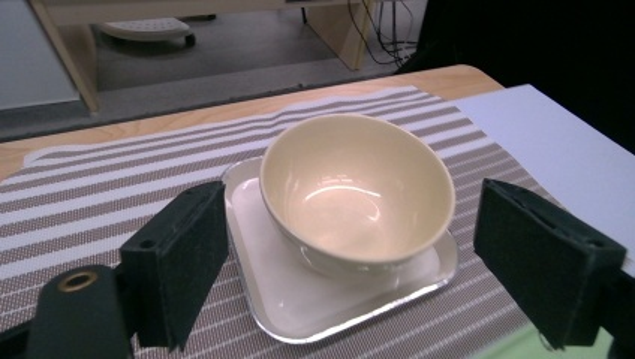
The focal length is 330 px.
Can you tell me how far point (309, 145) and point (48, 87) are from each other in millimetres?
1289

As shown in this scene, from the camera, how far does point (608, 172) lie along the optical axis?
0.33 m

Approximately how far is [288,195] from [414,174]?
9.2 cm

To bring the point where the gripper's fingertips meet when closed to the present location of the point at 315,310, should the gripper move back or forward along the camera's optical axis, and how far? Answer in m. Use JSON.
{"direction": "forward", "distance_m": 0.096}

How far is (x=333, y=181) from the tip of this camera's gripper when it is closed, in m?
0.15

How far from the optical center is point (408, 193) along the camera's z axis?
242 millimetres

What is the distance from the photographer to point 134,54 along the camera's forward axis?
1.51 metres

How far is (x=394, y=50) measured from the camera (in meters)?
1.67

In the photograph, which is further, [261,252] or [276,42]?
[276,42]

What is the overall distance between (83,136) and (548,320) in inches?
15.36

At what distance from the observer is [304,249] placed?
0.17 metres

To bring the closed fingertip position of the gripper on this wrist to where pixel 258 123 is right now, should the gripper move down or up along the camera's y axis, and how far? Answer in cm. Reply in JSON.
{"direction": "up", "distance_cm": 6.6}

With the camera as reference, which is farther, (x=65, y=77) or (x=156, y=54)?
(x=156, y=54)

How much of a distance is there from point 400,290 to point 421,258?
35 mm

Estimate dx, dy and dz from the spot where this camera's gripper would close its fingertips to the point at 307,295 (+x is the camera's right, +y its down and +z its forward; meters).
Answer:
(-0.017, 0.070, 0.101)

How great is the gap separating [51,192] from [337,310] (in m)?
0.24

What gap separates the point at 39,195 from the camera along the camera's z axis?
250 mm

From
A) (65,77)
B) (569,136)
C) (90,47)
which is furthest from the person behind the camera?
(90,47)

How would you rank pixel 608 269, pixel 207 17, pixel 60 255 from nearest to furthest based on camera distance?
pixel 608 269 → pixel 60 255 → pixel 207 17

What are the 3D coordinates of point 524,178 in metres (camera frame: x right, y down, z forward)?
(0.202, 0.000, 0.313)

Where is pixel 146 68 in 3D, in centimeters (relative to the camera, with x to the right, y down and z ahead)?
(-76.9, -49.8, 144.7)

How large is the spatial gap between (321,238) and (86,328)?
0.20 metres

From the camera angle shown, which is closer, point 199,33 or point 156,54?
point 156,54

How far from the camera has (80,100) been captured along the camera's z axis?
1188mm

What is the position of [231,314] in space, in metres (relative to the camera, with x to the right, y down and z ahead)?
(-0.054, 0.086, 0.203)

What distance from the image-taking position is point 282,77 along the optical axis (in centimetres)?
150.3

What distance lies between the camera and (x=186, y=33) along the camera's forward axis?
1.53 meters
